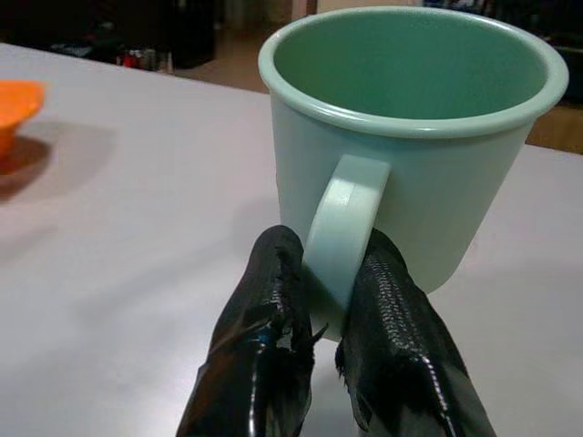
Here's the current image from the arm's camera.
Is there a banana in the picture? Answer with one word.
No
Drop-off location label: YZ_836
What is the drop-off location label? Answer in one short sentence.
The drop-off location label is YZ_836.
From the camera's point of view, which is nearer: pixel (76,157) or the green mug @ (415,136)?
the green mug @ (415,136)
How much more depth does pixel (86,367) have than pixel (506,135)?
106 mm
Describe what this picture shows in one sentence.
A black gripper holds the handle of a pale green mug on a white surface, with part of an orange object at the left edge.
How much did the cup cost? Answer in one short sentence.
The photo can't tell me what the cup cost.
